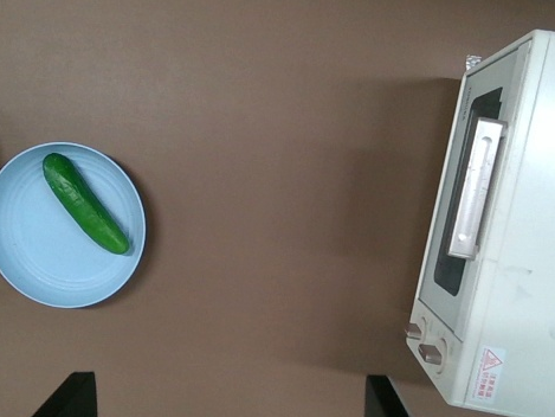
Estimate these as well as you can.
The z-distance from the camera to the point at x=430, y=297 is 55.7 cm.
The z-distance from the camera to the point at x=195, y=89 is 62.1 cm.
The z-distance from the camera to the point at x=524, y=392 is 43.0 cm.
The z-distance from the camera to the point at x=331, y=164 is 62.6 cm.
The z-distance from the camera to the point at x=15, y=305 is 64.9 cm.
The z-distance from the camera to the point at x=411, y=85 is 61.6 cm.
